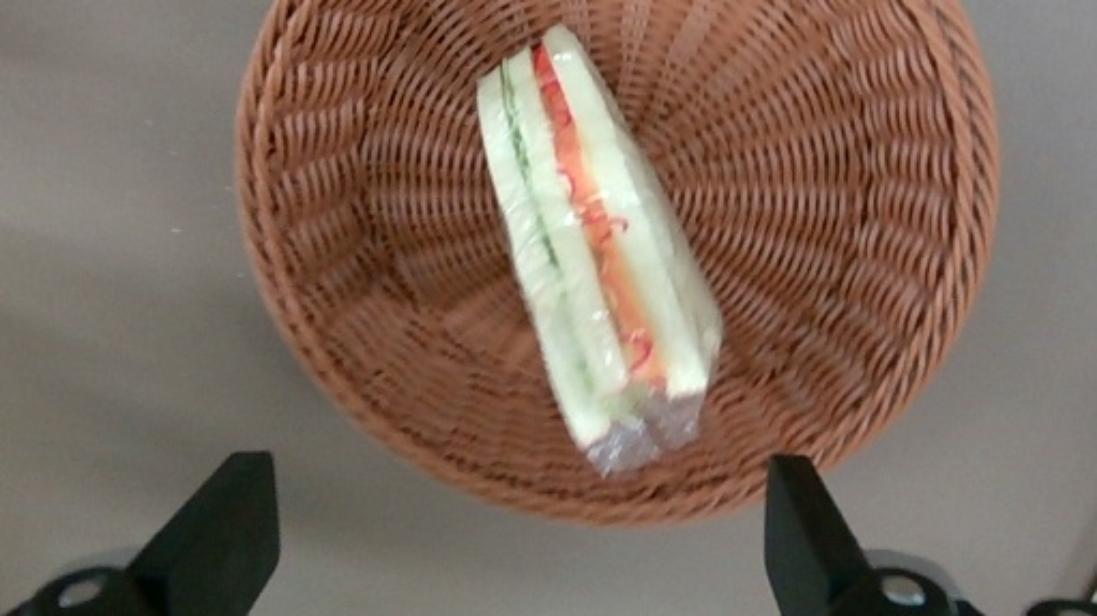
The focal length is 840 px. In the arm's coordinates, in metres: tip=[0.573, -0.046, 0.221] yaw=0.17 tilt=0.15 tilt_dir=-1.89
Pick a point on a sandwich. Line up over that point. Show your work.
Sandwich: pixel (589, 241)
Going straight down, the gripper lands at: (576, 246)
Offset right in the image ≈ 0.004 m
Offset up in the image ≈ 0.001 m
Image right, in the arm's axes = (cos(yaw), sin(yaw)) = (cos(0.17), sin(0.17)) = (0.986, 0.169)
Image up, in the arm's axes = (-sin(yaw), cos(yaw)) = (-0.169, 0.986)
Move = offset right × image right + offset up × image up = 0.004 × (0.986, 0.169) + 0.001 × (-0.169, 0.986) = (0.004, 0.002) m
Target = tip + move = (0.573, -0.046) + (0.004, 0.002) = (0.577, -0.044) m
Length of the move = √(0.004² + 0.002²) = 0.004 m
Already lined up (within 0.02 m)? 0.004 < 0.02, so yes
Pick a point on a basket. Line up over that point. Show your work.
Basket: pixel (329, 84)
Going straight down, the gripper lands at: (576, 246)
Offset right in the image ≈ -0.104 m
Offset up in the image ≈ 0.046 m
Image right, in the arm's axes = (cos(yaw), sin(yaw)) = (cos(0.17), sin(0.17)) = (0.986, 0.169)
Image up, in the arm's axes = (-sin(yaw), cos(yaw)) = (-0.169, 0.986)
Move = offset right × image right + offset up × image up = -0.104 × (0.986, 0.169) + 0.046 × (-0.169, 0.986) = (-0.110, 0.028) m
Target = tip + move = (0.573, -0.046) + (-0.110, 0.028) = (0.463, -0.018) m
Length of the move = √((-0.110)² + 0.028²) = 0.114 m
Already lined up (within 0.02 m)? 0.114 ≥ 0.02, so no
